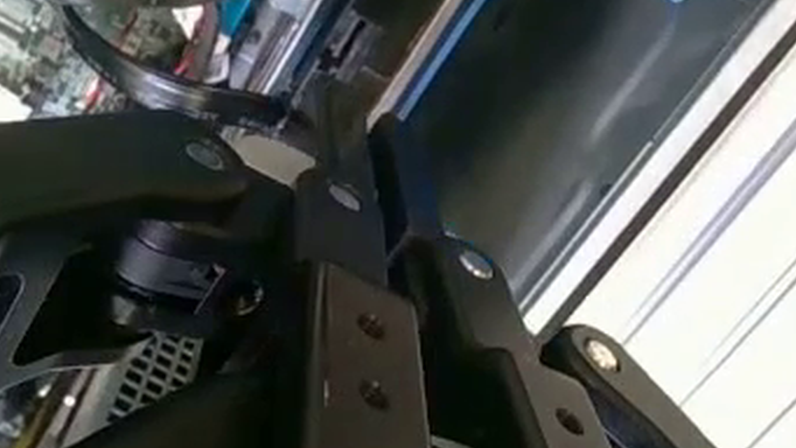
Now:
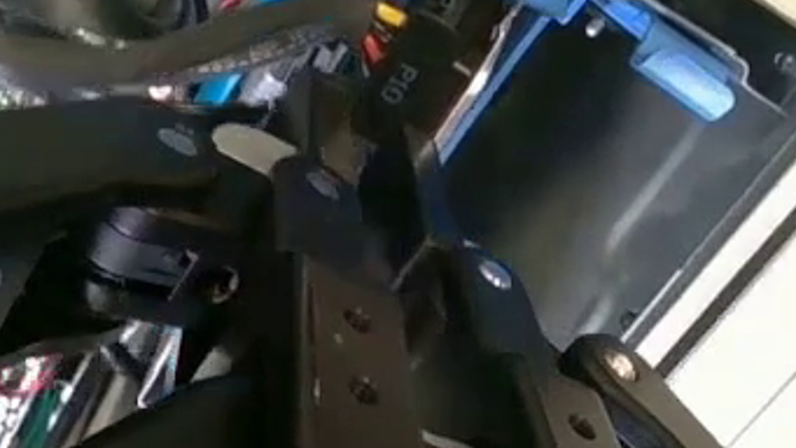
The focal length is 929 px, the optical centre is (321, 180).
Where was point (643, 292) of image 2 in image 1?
[617, 168]
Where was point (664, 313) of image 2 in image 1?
[631, 181]
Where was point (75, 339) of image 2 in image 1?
on the gripper
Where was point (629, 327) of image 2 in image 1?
[601, 201]
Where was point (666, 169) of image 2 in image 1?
[643, 62]
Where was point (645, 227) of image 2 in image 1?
[623, 114]
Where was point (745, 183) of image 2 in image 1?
[708, 61]
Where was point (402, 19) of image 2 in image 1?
out of view
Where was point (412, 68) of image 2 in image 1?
out of view
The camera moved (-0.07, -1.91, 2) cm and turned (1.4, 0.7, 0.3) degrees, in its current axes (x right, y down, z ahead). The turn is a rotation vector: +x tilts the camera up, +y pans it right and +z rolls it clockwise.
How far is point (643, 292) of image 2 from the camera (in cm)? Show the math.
In image 1: (617, 168)
Lens distortion: small
With the camera's turn undone = (617, 168) rotated by (-1.4, -0.7, -0.3) degrees = (605, 189)
Parallax in y = 189 - 292 = -103 px
Pixels from centre = 189 - 180 = 9 px
Depth = (focal length × move down - pixels from centre × move ahead) / parallax = (929 × (-1.91) - 9 × 2) / (-103) = (-1774.39 - 18) / (-103) = -1792.39 / (-103) = 17.4 cm
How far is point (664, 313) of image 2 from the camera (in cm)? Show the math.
In image 1: (631, 181)
Lens distortion: small
With the camera's turn undone = (631, 181) rotated by (-1.4, -0.7, -0.3) degrees = (619, 202)
Parallax in y = 202 - 313 = -111 px
Pixels from centre = 202 - 180 = 22 px
Depth = (focal length × move down - pixels from centre × move ahead) / parallax = (929 × (-1.91) - 22 × 2) / (-111) = (-1774.39 - 44) / (-111) = -1818.39 / (-111) = 16.4 cm
